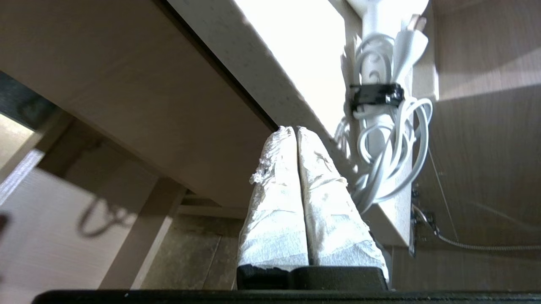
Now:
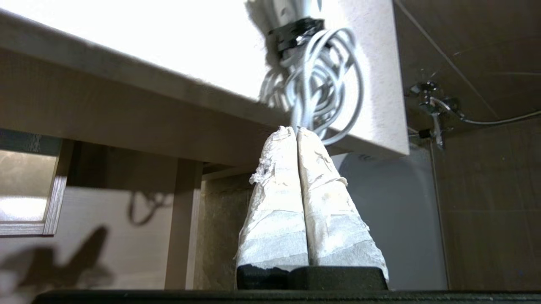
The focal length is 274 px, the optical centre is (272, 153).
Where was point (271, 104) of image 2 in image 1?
[339, 146]
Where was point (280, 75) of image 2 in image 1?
[348, 124]
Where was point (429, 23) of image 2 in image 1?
[434, 138]
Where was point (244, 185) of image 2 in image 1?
[216, 229]
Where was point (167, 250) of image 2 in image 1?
[102, 276]
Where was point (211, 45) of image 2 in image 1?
[316, 73]
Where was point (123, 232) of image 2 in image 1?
[64, 238]
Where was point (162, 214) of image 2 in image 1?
[117, 233]
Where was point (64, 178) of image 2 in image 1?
[41, 154]
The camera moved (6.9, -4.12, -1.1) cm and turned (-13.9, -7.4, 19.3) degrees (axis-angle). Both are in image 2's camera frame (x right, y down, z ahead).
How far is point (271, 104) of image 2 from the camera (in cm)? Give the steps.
In image 1: (339, 146)
Lens distortion: small
Without the rotation = (339, 146) rotated by (13.9, 7.4, -19.3) degrees = (363, 47)
Disparity in x = 363 - 271 = 92 px
Pixels from centre = 363 - 272 = 91 px
Depth = (focal length * move right - pixels from centre * move ahead) / disparity = (274 * 6.9 - 91 * (-1.1)) / 92 = (1890.6 - (-100.1)) / 92 = 1990.7 / 92 = 21.6 cm
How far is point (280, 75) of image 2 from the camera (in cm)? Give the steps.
In image 1: (348, 124)
Lens distortion: small
Without the rotation = (348, 124) rotated by (13.9, 7.4, -19.3) degrees = (366, 18)
Disparity in x = 366 - 280 = 86 px
Pixels from centre = 366 - 272 = 94 px
Depth = (focal length * move right - pixels from centre * move ahead) / disparity = (274 * 6.9 - 94 * (-1.1)) / 86 = (1890.6 - (-103.4)) / 86 = 1994 / 86 = 23.2 cm
